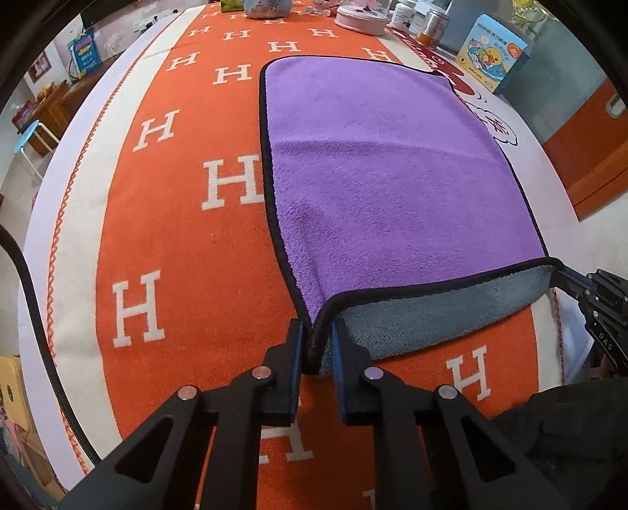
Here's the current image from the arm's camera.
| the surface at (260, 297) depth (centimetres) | 14 |
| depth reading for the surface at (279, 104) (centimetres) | 19 |
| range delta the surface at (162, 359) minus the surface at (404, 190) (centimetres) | -5 |
